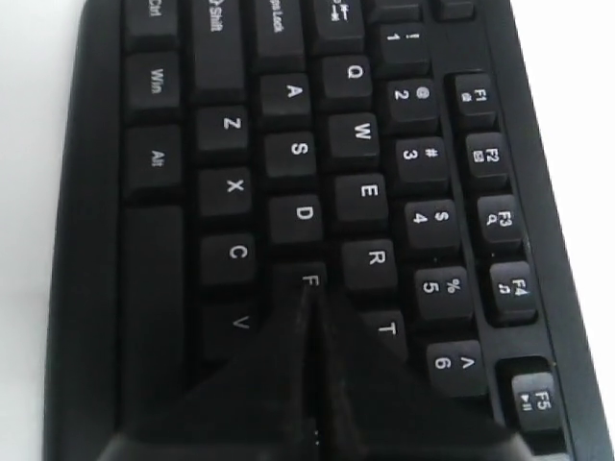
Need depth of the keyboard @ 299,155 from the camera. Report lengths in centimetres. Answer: 13.5cm from the camera.
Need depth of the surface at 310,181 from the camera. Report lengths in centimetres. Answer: 13.5cm from the camera.
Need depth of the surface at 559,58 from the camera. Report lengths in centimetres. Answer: 17.5cm from the camera.
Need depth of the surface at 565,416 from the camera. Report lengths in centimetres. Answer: 12.2cm from the camera.
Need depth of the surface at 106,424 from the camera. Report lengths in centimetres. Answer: 11.9cm from the camera.
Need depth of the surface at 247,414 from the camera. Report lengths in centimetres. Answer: 6.1cm from the camera.
